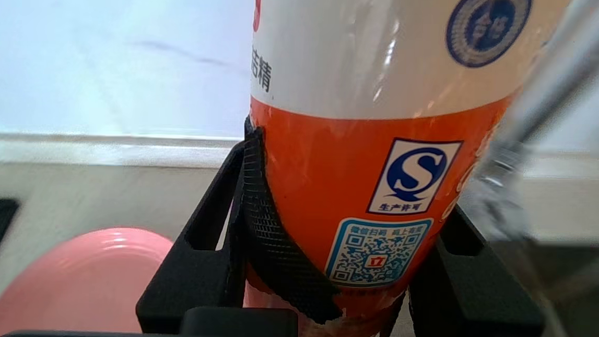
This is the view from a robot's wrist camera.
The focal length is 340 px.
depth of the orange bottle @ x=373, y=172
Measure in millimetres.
62 mm
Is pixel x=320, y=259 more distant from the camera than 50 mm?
yes
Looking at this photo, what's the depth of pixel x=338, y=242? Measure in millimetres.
72 mm
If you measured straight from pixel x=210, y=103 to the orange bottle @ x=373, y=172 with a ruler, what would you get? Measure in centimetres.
32.2 cm
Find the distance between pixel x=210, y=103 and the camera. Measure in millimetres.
357 mm
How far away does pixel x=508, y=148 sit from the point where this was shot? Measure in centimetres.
34.3 cm
